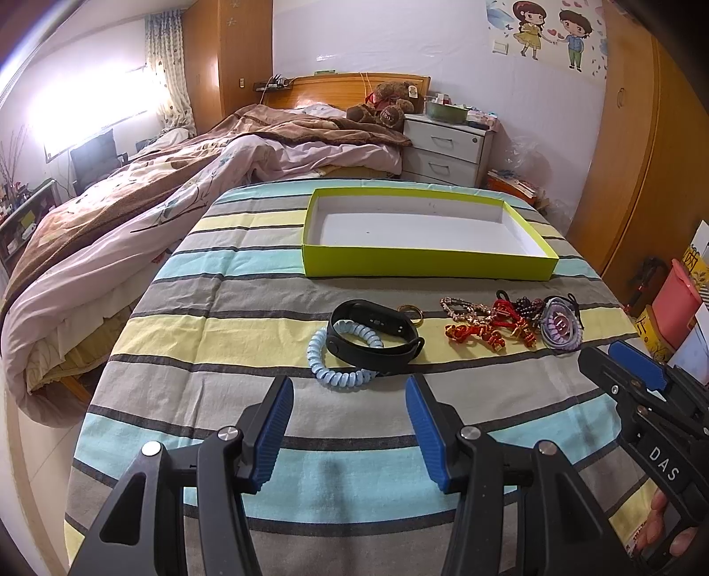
depth of the spot at (189, 276)
That's 0.244 m.

Which has the lower depth value, the spot at (495, 334) or the spot at (564, 231)?
The spot at (495, 334) is closer to the camera.

Report the point-to-point distance between the spot at (564, 231) and the spot at (495, 334).
The distance is about 1.685 m.

depth from camera for the spot at (264, 287)
About 0.238 m.

Which is further into the scene, the spot at (268, 292) or the spot at (336, 81)?
The spot at (336, 81) sits farther back.

Taking depth into account, what's the distance between the spot at (264, 287) and the spot at (189, 276)?
That's roughly 0.090 m.

How far into the scene is the spot at (361, 94), counting from the camera?
It's roughly 1.412 m from the lens.

